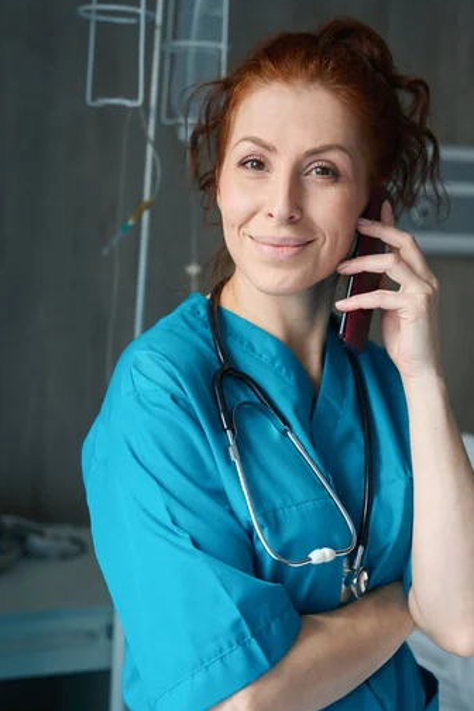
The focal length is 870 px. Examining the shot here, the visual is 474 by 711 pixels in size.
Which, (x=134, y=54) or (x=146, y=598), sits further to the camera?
(x=134, y=54)

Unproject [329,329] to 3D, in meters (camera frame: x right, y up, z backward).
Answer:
(0.14, 0.04, -1.36)

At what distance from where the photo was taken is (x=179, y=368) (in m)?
1.09

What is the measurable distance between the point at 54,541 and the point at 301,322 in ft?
4.30

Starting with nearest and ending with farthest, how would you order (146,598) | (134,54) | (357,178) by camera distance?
(146,598) → (357,178) → (134,54)

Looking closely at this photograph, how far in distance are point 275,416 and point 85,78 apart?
1.68 metres

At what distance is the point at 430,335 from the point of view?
3.76 feet

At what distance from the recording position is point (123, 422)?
1052 mm

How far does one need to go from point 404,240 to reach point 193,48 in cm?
117

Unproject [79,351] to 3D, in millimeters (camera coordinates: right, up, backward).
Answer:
(-460, 10, -2541)

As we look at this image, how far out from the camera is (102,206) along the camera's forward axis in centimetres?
252

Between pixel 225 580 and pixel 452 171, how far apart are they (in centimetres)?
209

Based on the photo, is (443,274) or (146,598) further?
(443,274)

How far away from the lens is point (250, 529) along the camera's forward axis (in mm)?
1041

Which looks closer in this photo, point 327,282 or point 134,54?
point 327,282

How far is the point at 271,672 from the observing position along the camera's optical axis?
0.97 m

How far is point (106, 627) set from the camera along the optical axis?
205cm

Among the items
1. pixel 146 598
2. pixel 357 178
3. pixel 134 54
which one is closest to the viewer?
pixel 146 598

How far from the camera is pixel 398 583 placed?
1195mm

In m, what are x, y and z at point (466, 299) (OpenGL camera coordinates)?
(0.75, 0.18, -2.87)

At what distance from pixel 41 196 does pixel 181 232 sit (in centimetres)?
42

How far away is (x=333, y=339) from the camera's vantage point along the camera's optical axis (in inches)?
53.1

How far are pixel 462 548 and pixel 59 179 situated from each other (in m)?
1.76
